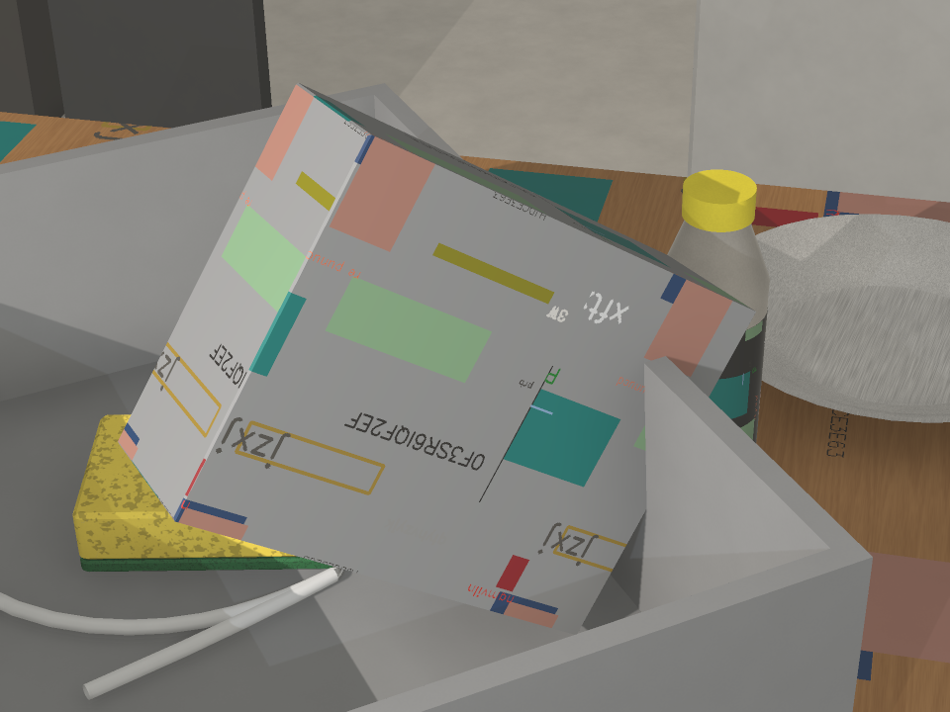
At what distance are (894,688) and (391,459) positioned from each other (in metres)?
0.220

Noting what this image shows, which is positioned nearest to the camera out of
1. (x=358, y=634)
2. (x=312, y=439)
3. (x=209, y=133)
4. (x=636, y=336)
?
(x=312, y=439)

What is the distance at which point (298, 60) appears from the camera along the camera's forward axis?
9.166ft

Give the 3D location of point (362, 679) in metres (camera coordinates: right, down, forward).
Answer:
(-0.043, 0.125, 0.715)

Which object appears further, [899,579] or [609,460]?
[899,579]

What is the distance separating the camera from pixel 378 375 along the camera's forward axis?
0.633 m

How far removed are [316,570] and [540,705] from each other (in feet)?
0.759

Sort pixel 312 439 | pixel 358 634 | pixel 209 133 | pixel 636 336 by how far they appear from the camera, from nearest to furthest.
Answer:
pixel 312 439 < pixel 636 336 < pixel 358 634 < pixel 209 133

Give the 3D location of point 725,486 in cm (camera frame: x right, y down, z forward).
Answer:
(8.8, 4.6, 65.1)

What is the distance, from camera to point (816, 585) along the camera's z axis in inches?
23.05

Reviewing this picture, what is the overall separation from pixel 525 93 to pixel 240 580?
78.14 inches

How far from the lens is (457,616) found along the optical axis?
74.5 cm

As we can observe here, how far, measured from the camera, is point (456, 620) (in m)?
0.743

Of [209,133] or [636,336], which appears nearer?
[636,336]

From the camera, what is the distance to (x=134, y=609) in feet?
2.467

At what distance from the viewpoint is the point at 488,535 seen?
0.684m

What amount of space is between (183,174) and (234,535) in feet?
0.910

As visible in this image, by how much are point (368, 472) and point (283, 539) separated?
0.123 feet

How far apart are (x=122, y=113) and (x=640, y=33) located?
0.945m

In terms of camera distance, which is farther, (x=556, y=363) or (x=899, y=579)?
(x=899, y=579)

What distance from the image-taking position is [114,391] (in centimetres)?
88.5

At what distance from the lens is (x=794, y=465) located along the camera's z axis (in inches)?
32.74

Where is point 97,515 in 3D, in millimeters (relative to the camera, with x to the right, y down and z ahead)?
(-154, 65, 756)
